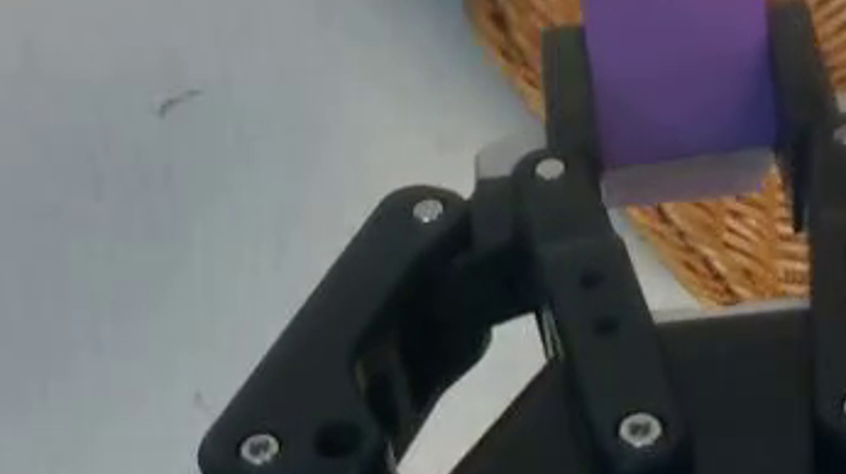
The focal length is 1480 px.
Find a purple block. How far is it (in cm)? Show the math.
Pixel: (683, 103)
Endpoints: (591, 62), (765, 38)
Size in pixels = √((765 - 591)² + (62 - 38)²) = 176 px
True size ≈ 2.4 cm
Distance = focal length · true size / size in pixels = 1480 · 2.4 / 176 = 20.2 cm
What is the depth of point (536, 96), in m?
0.361
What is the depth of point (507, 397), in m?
0.528
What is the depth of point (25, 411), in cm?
53.8
